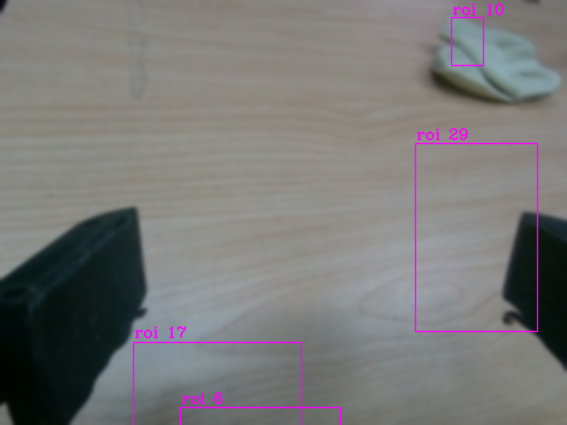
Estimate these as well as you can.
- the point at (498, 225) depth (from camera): 18.0 cm
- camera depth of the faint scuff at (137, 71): 22.3 cm
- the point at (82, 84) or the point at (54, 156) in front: the point at (54, 156)
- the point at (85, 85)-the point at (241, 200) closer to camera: the point at (241, 200)
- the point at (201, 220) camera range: 15.5 cm
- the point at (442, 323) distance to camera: 13.9 cm
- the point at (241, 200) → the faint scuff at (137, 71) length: 11.7 cm
